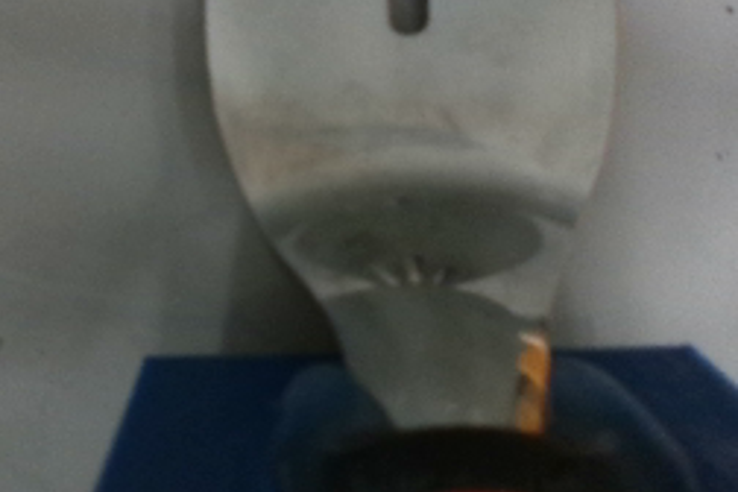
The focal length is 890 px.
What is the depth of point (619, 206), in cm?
9.5
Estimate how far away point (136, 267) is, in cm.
9.4
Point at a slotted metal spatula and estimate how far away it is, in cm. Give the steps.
Pixel: (411, 45)
Edge pixels: (229, 152), (601, 152)
Size in the image = 601 - 229 = 372 px
Actual size ≈ 3.6 cm
Distance from the camera = focal length * actual size / size in the image = 890 * 3.6 / 372 = 8.6 cm
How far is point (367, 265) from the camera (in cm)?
8.1
